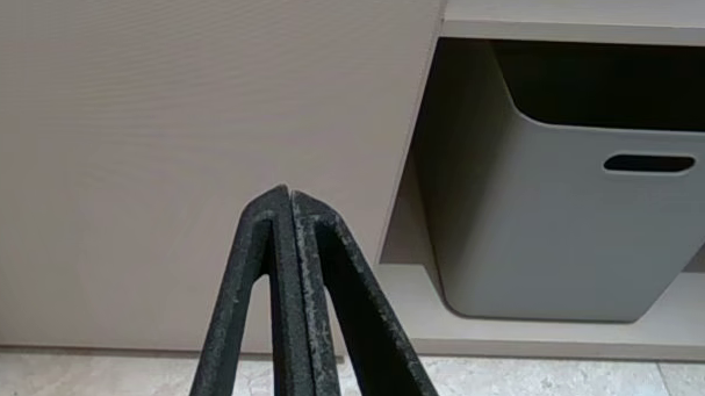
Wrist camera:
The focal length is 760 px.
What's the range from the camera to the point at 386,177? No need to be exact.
Its depth is about 67 centimetres.

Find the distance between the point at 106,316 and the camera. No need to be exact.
Depth: 78 centimetres.

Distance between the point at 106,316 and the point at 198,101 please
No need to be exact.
The distance is about 31 centimetres.

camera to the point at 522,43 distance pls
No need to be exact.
The depth is 94 centimetres.

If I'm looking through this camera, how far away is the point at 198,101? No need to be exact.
Roughly 59 centimetres from the viewpoint.

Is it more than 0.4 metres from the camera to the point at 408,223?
yes

